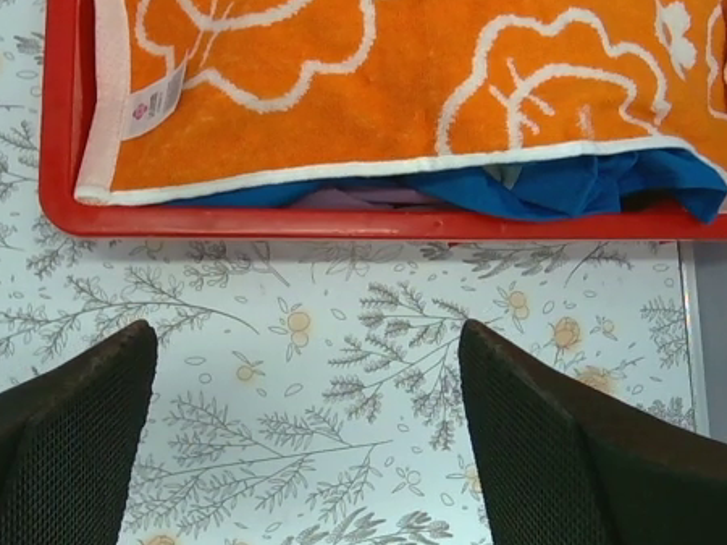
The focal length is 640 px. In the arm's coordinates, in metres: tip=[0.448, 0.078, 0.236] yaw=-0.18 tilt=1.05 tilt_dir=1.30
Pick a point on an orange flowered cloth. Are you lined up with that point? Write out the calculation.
Orange flowered cloth: pixel (380, 16)
Where the gripper would land if lowered vertically: (246, 349)
Error right in the picture ≈ 0.051 m
Error up in the picture ≈ 0.150 m
Picture right, in the arm's axes = (cos(yaw), sin(yaw)) = (cos(-0.18), sin(-0.18)) = (0.984, -0.179)
Picture up, in the arm's axes = (-sin(yaw), cos(yaw)) = (0.179, 0.984)
Move = error right × picture right + error up × picture up = 0.051 × (0.984, -0.179) + 0.150 × (0.179, 0.984) = (0.077, 0.138) m
New position = tip + move = (0.448, 0.078) + (0.077, 0.138) = (0.525, 0.216) m
Length of the move = √(0.077² + 0.138²) = 0.158 m
Lined up (within 0.02 m)? 0.158 ≥ 0.02, so no
